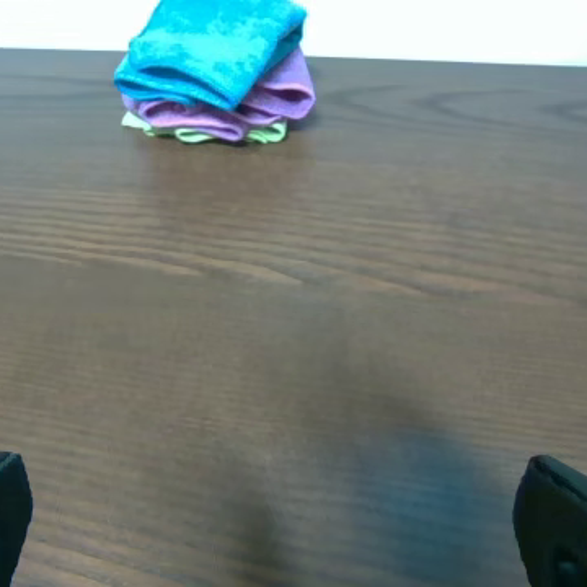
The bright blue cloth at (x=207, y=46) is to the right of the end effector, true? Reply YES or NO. NO
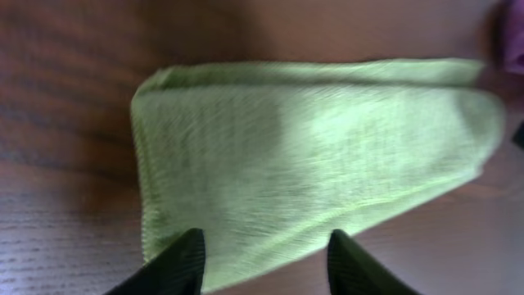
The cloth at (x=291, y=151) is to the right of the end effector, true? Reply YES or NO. YES
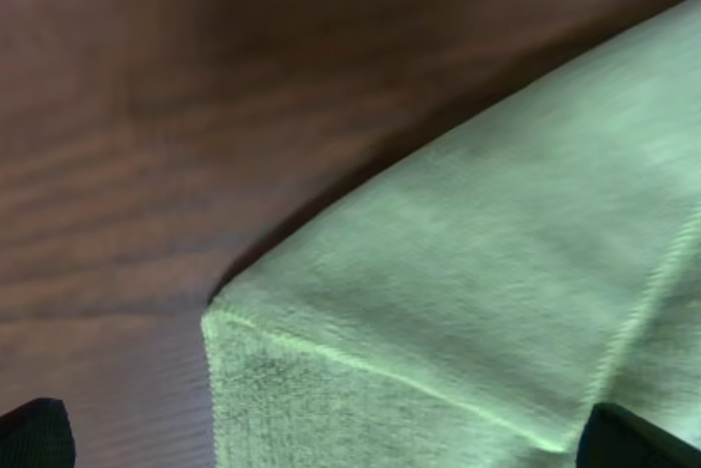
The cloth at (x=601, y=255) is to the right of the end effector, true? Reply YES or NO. YES
